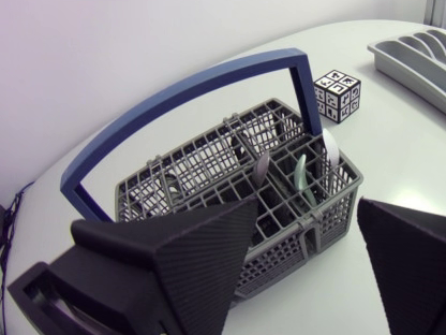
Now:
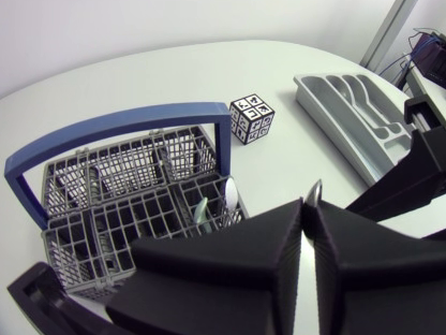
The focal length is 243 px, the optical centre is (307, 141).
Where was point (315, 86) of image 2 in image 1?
[391, 49]
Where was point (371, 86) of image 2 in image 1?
[444, 38]
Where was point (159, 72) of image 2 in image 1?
hidden
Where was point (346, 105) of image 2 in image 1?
[429, 60]
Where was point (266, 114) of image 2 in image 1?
[352, 85]
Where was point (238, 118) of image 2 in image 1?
[324, 97]
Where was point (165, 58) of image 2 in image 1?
hidden
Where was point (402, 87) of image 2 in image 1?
out of view
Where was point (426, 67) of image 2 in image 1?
out of view
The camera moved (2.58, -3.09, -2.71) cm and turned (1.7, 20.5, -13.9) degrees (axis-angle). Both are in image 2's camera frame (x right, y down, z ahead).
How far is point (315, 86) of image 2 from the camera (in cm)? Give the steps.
Match in image 1: (391, 49)
Lens distortion: too large to triangulate
Depth by eye ~ 61.0 cm
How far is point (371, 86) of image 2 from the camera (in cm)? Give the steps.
Match in image 1: (444, 38)
Lens distortion: too large to triangulate
Depth by eye ~ 71.7 cm
